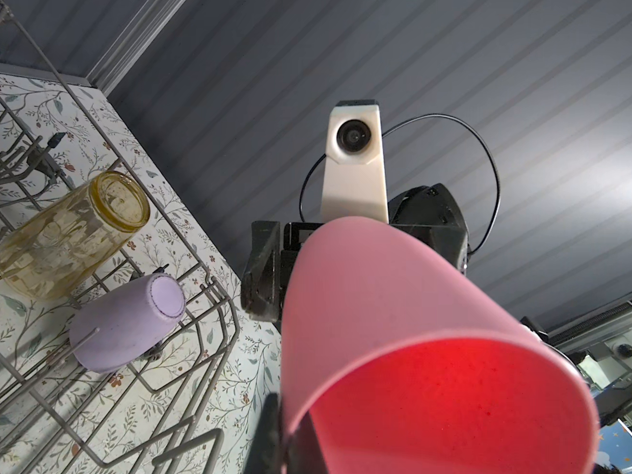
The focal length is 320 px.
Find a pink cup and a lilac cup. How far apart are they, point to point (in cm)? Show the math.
Pink cup: at (454, 415), depth: about 10.8 cm
Lilac cup: at (136, 313), depth: about 31.4 cm
Difference in the image plane: about 20.0 cm
Depth difference = 31.4 - 10.8 = 20.6 cm
Distance = sqrt(difference in the image plane^2 + depth difference^2) = sqrt(20.0^2 + 20.6^2) = 28.7 cm
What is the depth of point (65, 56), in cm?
62.8
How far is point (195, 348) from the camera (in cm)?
52.7
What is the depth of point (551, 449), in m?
0.083
